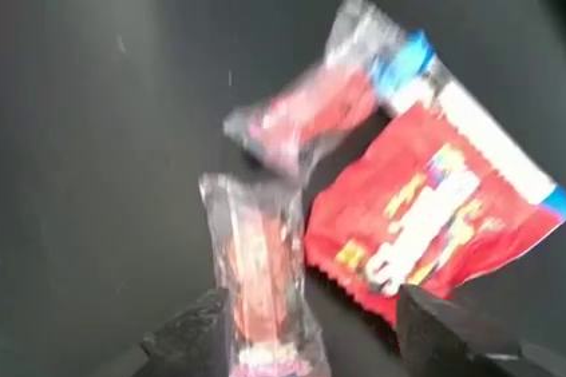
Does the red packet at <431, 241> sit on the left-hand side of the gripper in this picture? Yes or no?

no

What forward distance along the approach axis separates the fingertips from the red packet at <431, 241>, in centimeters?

4.5 cm

